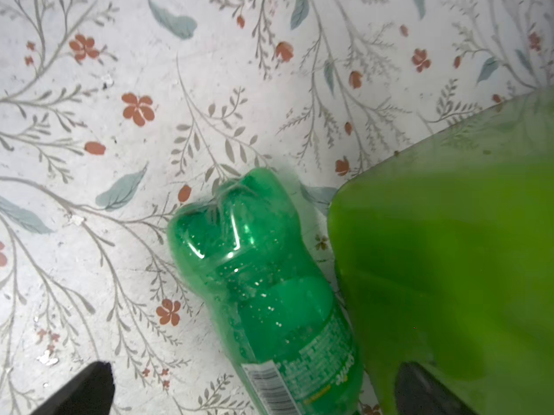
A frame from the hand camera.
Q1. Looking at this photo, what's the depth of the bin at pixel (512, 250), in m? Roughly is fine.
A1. 0.10 m.

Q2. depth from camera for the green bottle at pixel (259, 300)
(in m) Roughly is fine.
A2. 0.12 m.

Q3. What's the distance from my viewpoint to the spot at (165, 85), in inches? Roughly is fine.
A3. 6 in.

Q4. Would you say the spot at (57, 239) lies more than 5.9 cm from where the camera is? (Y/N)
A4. Y.

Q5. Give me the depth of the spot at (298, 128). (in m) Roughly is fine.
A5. 0.19 m.

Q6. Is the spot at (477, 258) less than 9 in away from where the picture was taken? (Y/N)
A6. Y.

